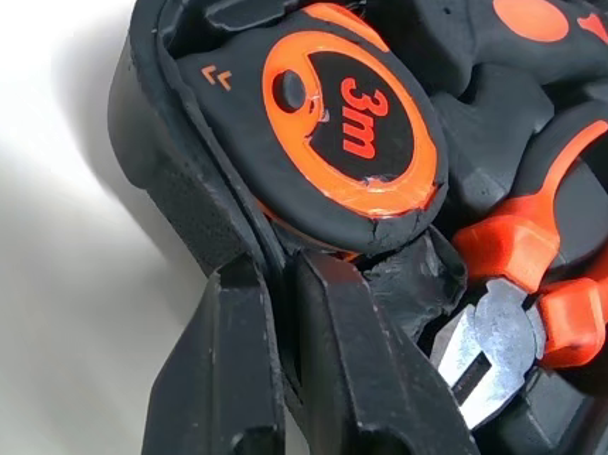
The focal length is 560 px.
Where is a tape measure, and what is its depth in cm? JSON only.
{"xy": [327, 127], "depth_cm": 11.0}
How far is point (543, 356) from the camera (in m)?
0.12
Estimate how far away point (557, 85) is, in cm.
15.4
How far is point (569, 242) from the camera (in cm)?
13.9
